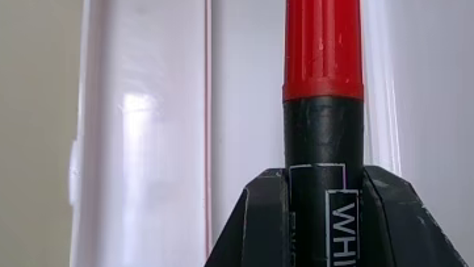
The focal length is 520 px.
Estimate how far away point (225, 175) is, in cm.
16.6
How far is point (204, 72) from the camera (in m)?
0.173
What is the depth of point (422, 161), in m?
0.154
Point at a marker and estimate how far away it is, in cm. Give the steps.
Pixel: (323, 70)
Edge pixels: (287, 180), (359, 179)
Size in pixels = sqrt((359 - 287)^2 + (180 - 179)^2) = 72 px
Actual size: about 1.5 cm
Depth = focal length * actual size / size in pixels = 520 * 1.5 / 72 = 10.8 cm
